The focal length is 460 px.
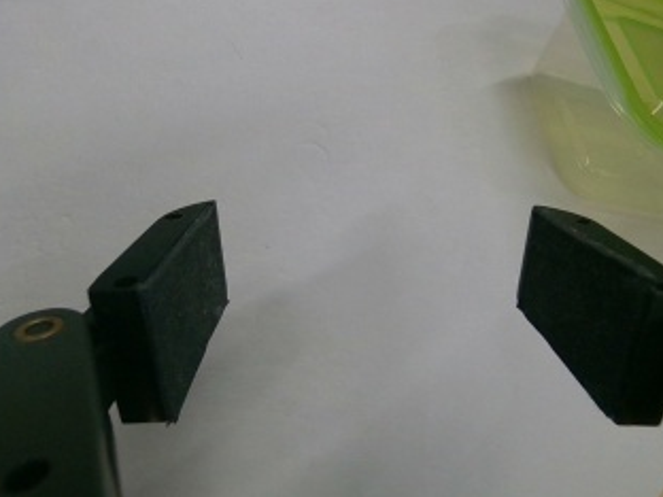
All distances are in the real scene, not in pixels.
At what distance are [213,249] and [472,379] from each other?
93 mm

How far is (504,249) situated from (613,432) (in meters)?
0.072

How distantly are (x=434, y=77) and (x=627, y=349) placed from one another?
17.4 cm

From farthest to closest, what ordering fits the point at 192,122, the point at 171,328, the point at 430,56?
1. the point at 430,56
2. the point at 192,122
3. the point at 171,328

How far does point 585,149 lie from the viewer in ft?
0.752

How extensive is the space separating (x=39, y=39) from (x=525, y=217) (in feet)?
0.628

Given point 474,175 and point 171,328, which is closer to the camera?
point 171,328

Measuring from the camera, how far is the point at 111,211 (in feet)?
0.439

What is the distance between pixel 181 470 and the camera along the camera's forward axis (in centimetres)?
10.7

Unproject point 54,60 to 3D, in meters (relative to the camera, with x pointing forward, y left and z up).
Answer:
(0.154, 0.092, 0.062)

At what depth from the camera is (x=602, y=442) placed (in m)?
0.147

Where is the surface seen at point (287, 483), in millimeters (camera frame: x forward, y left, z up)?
(113, 11, -58)

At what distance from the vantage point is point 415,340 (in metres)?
0.144

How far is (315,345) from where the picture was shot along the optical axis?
133mm

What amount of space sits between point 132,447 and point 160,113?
0.105m

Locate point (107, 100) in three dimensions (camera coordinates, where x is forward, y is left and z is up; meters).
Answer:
(0.152, 0.073, 0.048)

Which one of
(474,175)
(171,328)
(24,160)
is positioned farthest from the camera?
(474,175)

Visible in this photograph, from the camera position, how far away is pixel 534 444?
0.457 ft

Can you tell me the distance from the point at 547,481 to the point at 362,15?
209 mm

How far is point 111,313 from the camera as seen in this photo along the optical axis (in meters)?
0.068

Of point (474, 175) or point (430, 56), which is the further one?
point (430, 56)

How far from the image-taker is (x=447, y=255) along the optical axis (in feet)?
0.544

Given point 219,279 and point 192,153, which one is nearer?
point 219,279
